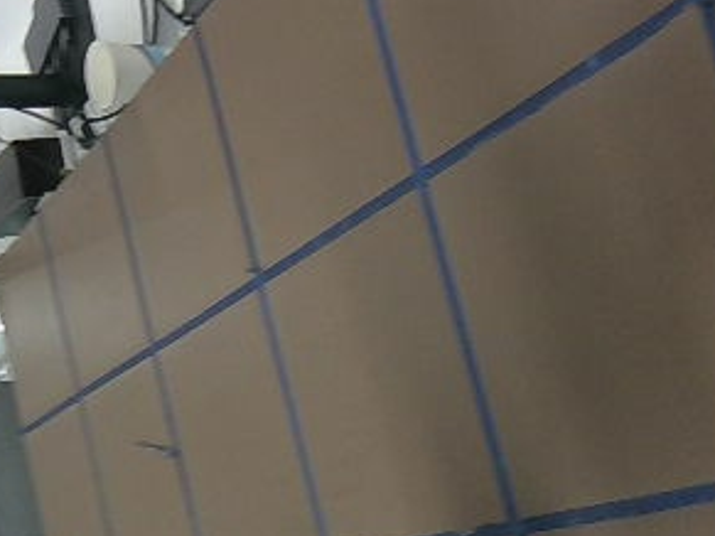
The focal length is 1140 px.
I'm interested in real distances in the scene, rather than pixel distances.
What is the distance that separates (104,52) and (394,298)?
1.994ft

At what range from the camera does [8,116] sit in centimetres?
149.4

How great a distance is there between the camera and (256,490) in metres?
1.021

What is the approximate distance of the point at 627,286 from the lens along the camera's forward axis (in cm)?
64.4

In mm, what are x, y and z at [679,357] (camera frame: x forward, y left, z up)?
(621, -171, -48)

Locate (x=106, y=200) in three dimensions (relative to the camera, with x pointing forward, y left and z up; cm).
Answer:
(121.7, 26.9, 7.3)

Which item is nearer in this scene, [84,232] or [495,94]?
[495,94]

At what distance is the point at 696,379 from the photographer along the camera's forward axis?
2.011 ft

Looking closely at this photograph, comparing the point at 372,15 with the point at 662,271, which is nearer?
the point at 662,271

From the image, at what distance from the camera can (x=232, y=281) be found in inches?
39.87

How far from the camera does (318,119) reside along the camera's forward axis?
87.5cm

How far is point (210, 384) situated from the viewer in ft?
3.516

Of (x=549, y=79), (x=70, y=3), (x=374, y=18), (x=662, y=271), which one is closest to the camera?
(x=662, y=271)

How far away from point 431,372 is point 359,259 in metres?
0.108

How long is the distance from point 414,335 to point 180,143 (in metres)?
0.366

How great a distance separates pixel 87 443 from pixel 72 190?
30.6 cm

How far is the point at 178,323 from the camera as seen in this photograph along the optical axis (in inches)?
43.74

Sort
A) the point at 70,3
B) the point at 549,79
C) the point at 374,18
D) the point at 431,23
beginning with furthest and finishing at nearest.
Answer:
the point at 70,3, the point at 374,18, the point at 431,23, the point at 549,79

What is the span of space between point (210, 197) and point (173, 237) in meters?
0.090

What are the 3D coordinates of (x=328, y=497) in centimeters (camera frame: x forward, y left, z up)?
(92.1, 2.4, -18.6)

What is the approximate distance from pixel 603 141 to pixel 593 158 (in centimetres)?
1.2

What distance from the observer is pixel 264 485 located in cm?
100.7

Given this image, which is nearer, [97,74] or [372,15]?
[372,15]
